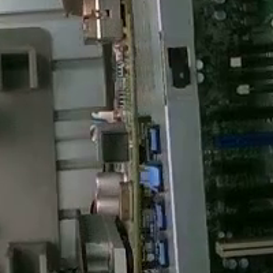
the case wall at pixel (x=174, y=141) observed depth = 26.6 cm.
farthest of the spot at (x=1, y=190) and the spot at (x=157, y=180) = The spot at (x=1, y=190).
the spot at (x=150, y=150) range from camera = 29.7 cm.
camera-to-spot at (x=208, y=167) distance = 42.4 cm.
